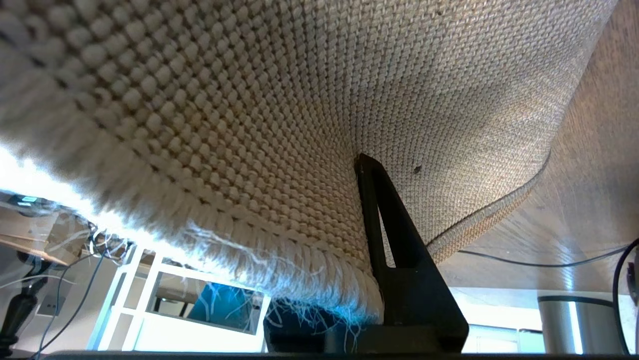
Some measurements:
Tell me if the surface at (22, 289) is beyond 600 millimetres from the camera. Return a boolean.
true

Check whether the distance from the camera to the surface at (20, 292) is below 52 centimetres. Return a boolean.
false

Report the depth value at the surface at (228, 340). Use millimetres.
1050 millimetres

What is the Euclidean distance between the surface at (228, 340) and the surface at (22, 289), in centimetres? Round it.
95 centimetres

